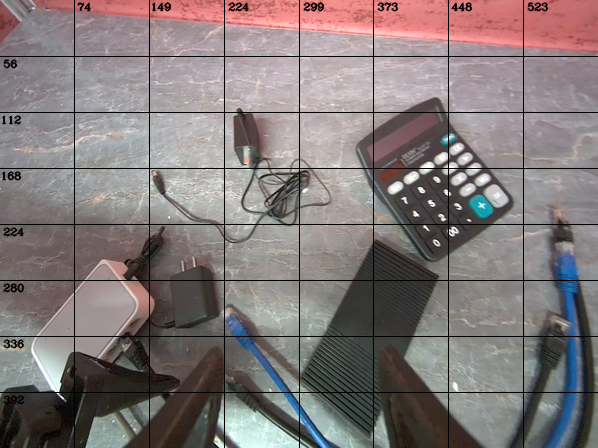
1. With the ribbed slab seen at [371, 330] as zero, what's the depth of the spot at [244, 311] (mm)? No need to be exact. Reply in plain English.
The spot at [244, 311] sits 41 millimetres further back.
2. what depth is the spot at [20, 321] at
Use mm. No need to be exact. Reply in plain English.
That's 280 millimetres.
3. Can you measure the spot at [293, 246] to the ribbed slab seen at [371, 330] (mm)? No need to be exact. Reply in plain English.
My estimate is 112 millimetres.
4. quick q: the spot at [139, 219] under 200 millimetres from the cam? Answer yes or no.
no
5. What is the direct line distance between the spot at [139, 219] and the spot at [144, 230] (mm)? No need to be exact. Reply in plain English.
My estimate is 18 millimetres.
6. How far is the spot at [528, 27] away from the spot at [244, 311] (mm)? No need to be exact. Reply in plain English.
My estimate is 541 millimetres.
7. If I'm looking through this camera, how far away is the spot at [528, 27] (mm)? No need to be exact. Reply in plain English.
About 364 millimetres.
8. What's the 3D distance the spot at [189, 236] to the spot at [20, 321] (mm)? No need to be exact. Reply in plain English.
~200 millimetres
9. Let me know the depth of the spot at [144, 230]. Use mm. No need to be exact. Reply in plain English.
The depth is 308 millimetres.
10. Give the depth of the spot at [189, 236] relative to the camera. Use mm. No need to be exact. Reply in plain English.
About 301 millimetres.
